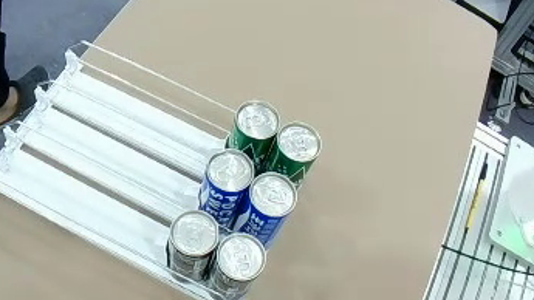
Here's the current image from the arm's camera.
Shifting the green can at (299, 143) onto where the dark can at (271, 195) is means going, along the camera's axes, 37 mm left, 59 mm down and 32 mm back.
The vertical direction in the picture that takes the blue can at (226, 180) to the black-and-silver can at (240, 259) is down.
